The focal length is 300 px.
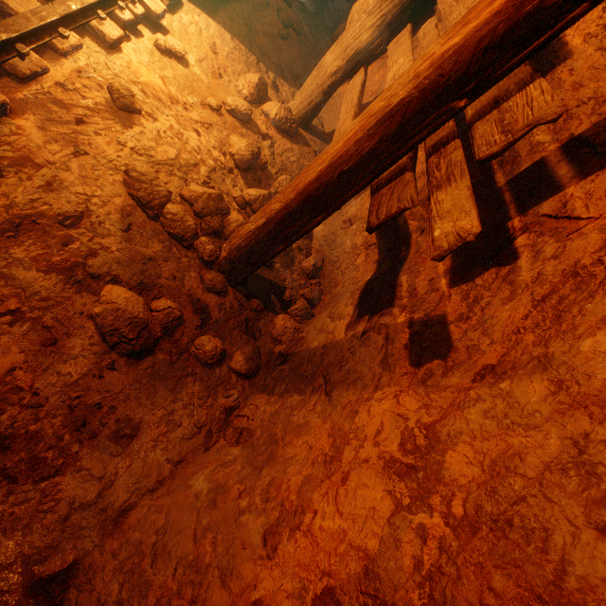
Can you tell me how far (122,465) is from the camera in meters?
1.53

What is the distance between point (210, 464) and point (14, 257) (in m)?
1.48

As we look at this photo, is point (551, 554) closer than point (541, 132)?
Yes

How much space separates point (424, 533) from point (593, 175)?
1549 mm

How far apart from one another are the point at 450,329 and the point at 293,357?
3.71ft

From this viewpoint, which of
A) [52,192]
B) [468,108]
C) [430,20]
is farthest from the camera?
[430,20]

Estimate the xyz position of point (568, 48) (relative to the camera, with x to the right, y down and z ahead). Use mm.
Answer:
(1341, -1283, 1529)

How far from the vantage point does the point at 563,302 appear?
108cm

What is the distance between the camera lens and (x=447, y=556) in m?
0.82

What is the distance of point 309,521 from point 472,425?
0.67 m

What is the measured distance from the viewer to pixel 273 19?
14.8ft

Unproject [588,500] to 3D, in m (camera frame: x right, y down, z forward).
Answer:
(0.67, 0.47, 0.72)

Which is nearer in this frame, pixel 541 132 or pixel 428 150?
pixel 428 150

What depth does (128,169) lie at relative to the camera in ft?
6.27

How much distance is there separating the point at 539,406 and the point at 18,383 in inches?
86.2

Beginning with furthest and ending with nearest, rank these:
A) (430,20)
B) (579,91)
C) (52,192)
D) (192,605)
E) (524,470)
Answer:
(430,20), (52,192), (579,91), (192,605), (524,470)

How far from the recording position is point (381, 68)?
3.97m

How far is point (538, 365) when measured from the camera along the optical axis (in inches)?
40.7

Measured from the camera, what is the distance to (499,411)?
103 cm

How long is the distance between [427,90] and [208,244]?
1.57m

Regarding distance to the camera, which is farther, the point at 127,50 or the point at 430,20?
the point at 127,50

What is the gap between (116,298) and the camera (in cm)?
165

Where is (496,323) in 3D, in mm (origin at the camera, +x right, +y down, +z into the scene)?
(807, 85, 1263)
